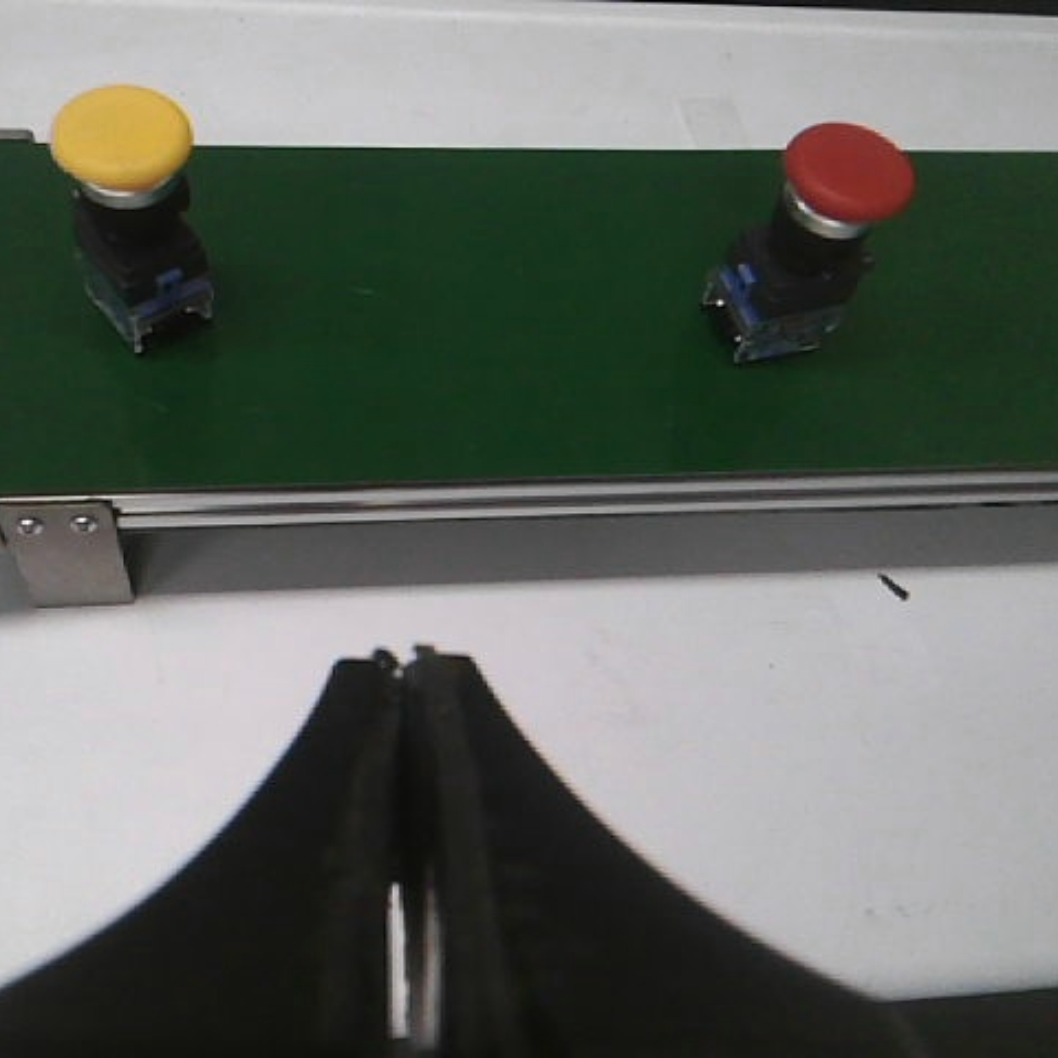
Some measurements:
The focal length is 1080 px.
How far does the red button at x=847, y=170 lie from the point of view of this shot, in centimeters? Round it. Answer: Looks like 32 centimeters.
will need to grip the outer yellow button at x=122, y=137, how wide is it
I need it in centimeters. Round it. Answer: Best guess: 4 centimeters.
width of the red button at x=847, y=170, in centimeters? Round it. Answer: About 4 centimeters across.
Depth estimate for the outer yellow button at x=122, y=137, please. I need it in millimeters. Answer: It's about 294 millimeters away.
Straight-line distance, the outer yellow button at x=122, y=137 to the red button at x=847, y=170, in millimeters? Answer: Roughly 209 millimeters.
